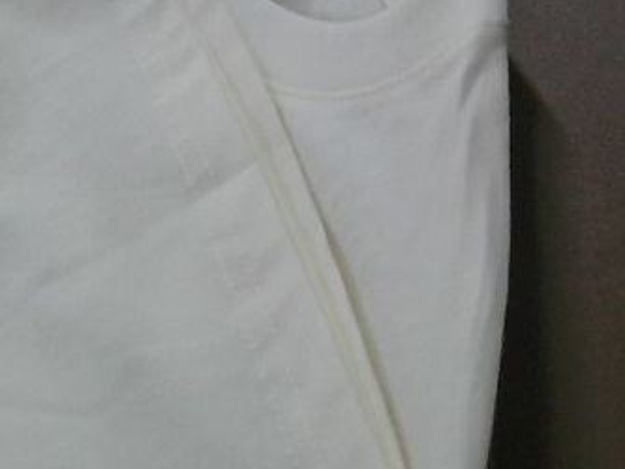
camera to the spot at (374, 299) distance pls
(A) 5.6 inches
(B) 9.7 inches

B

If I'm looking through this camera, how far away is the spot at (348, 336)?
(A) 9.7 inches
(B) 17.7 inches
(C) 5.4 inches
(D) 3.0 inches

A

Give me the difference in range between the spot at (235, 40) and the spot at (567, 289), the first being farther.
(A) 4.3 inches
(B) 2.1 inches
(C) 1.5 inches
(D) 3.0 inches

C

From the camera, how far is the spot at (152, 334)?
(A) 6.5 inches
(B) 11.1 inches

B

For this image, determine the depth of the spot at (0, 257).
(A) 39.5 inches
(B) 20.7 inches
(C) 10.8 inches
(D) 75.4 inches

C

